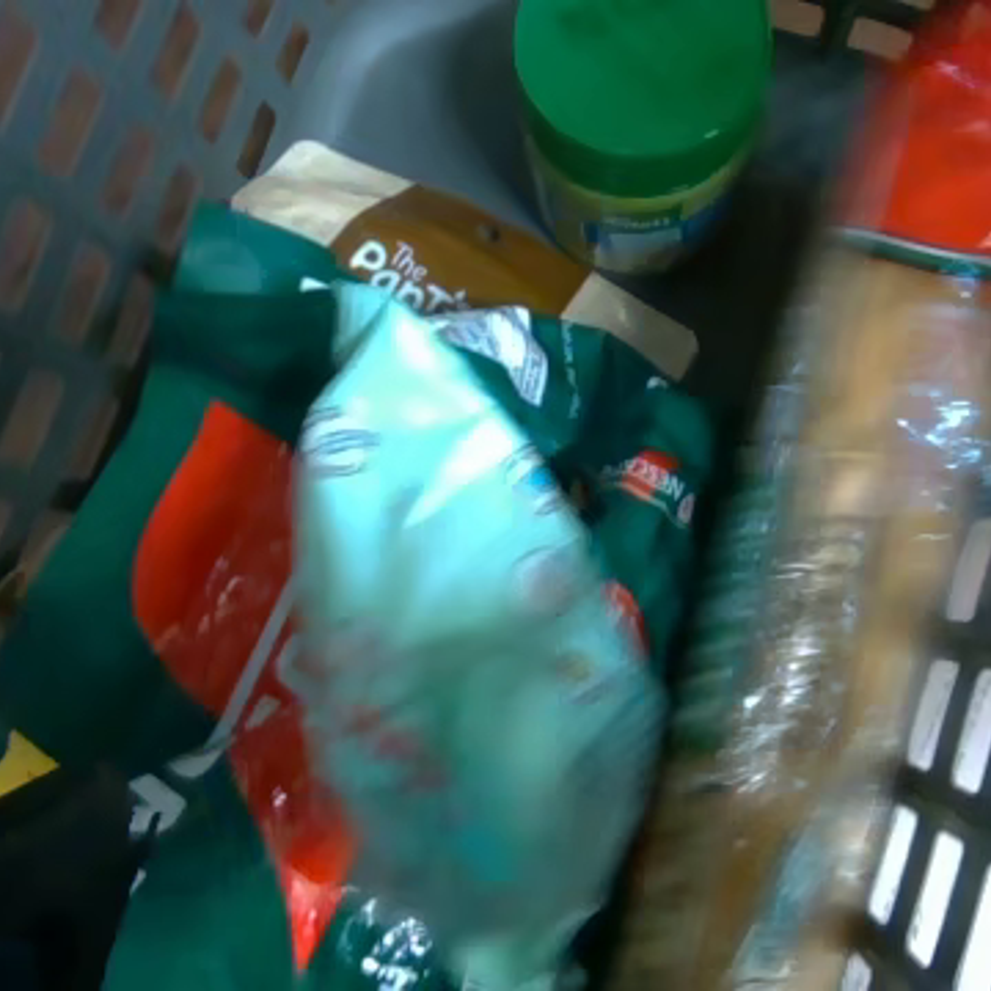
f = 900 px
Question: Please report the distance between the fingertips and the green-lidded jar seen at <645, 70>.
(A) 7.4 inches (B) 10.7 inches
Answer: A

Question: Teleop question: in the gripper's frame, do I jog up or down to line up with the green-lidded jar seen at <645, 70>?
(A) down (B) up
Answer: B

